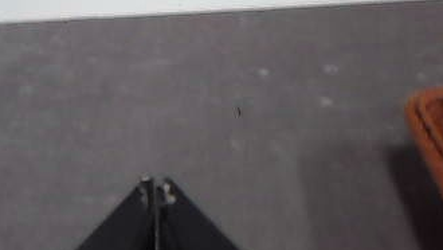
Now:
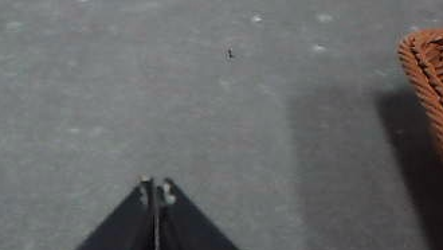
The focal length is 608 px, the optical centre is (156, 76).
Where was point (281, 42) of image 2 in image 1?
[289, 97]
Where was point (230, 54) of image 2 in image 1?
[239, 112]
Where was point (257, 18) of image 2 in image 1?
[264, 71]
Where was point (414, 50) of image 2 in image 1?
[419, 112]
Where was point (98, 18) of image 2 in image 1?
[108, 78]
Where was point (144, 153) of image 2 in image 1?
hidden
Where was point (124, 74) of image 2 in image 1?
[135, 138]
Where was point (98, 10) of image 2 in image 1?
[108, 69]
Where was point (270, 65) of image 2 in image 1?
[279, 122]
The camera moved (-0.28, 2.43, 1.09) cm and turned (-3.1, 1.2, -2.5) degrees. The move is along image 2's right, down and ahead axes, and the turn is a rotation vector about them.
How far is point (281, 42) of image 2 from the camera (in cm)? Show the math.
Same point in image 1: (289, 97)
Lens distortion: small
With the camera's turn undone = (289, 97) rotated by (3.1, -1.2, 2.5) degrees = (275, 70)
Shift in y = 70 - 42 = 28 px
Pixels from centre = 70 - 76 = -6 px
Depth = (focal length × move down - pixels from centre × move ahead) / shift = (608 × 2.43 - (-6) × 1.09) / 28 = (1477.44 - (-6.54)) / 28 = 1483.98 / 28 = 53.0 cm
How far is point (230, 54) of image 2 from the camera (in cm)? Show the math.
Same point in image 1: (239, 112)
Lens distortion: small
With the camera's turn undone = (239, 112) rotated by (3.1, -1.2, 2.5) degrees = (225, 82)
Shift in y = 82 - 54 = 28 px
Pixels from centre = 82 - 76 = 6 px
Depth = (focal length × move down - pixels from centre × move ahead) / shift = (608 × 2.43 - 6 × 1.09) / 28 = (1477.44 - 6.54) / 28 = 1470.9 / 28 = 52.5 cm
